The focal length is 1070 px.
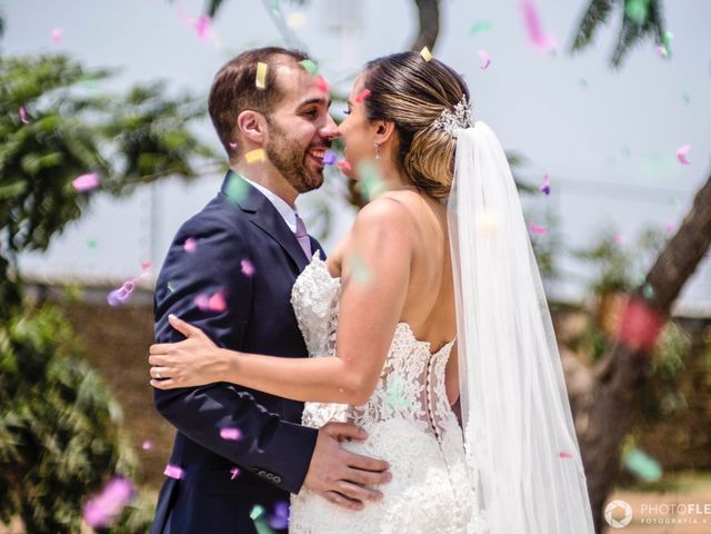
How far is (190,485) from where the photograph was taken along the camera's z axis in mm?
2945

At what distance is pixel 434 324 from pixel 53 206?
310 centimetres

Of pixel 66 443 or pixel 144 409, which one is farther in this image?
pixel 144 409

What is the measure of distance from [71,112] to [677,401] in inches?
375

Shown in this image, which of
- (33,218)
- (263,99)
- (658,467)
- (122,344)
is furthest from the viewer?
(658,467)

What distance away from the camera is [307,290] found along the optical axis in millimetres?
3012

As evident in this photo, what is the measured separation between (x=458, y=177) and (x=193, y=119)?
10.8 feet

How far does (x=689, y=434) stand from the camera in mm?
13758

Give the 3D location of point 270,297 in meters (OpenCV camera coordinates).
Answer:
(-0.24, 0.09, 3.01)

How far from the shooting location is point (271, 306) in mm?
3010

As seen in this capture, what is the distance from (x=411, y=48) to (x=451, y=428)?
11.0 feet

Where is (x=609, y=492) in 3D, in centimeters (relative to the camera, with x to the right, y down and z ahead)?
(156, 138, 659)

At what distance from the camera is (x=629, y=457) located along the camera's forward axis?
42.2 ft

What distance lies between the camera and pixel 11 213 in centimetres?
559

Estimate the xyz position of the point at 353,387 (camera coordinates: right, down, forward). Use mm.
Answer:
(-4, 311, 2770)

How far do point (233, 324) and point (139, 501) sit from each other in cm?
346

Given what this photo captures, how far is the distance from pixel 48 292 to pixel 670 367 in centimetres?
737

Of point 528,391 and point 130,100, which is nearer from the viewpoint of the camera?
point 528,391

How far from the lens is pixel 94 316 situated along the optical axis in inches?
376

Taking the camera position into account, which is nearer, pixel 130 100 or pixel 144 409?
pixel 130 100

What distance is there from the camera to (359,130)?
121 inches

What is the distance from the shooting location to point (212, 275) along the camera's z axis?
2879 millimetres

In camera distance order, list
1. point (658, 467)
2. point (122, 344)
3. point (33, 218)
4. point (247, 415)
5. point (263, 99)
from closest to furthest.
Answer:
point (247, 415), point (263, 99), point (33, 218), point (122, 344), point (658, 467)
